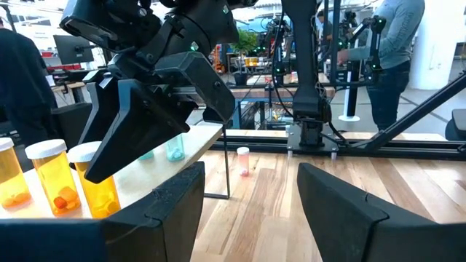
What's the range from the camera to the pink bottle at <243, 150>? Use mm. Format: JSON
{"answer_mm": 524}
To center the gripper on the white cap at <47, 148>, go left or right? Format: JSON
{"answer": "left"}
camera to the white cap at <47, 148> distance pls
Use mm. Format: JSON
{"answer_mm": 187}
